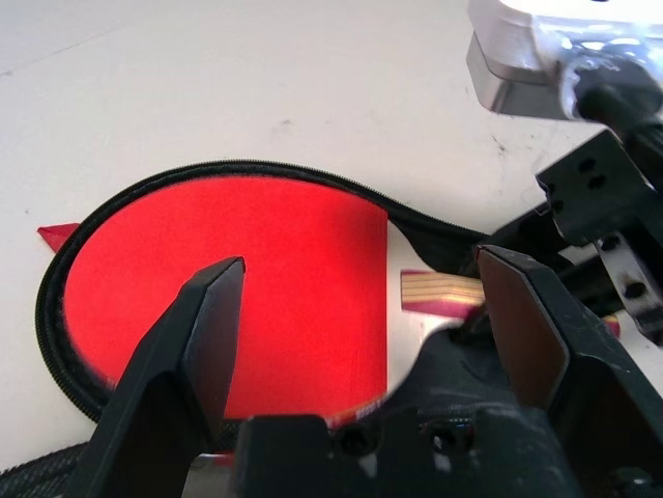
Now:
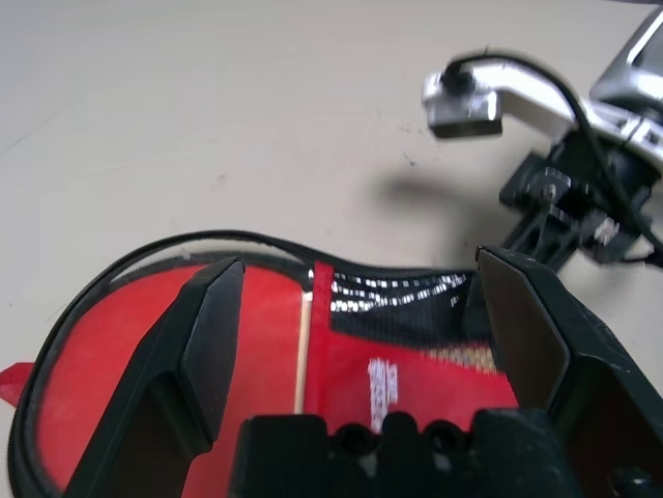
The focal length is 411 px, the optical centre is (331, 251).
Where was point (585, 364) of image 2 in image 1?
on the gripper
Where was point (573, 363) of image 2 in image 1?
on the gripper
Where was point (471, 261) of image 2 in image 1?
hidden
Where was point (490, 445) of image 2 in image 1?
on the gripper
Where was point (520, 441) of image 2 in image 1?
on the gripper
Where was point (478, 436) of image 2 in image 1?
on the gripper
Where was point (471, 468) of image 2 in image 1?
on the gripper
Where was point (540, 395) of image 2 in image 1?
on the gripper
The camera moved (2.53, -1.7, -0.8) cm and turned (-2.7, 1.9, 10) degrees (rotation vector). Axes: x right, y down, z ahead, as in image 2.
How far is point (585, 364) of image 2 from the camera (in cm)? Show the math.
In image 1: it moves with the camera, so can't triangulate
Depth by eye ≈ 7.5 cm
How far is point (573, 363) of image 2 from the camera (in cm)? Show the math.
In image 1: it moves with the camera, so can't triangulate
Depth by eye ≈ 7.6 cm
